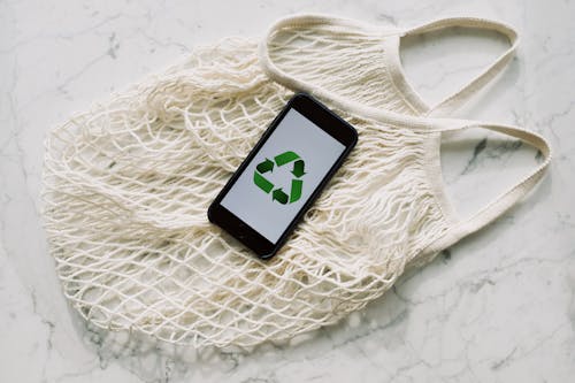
Report the depth value at the white mesh bag seen at (201, 143). I need it in millimeters. Digits only.
808
Does the white mesh bag seen at (201, 143) measure wider than 200 mm across?
yep
Roughly how long would you say the white mesh bag seen at (201, 143) is (millimeters)? Digits only.
440
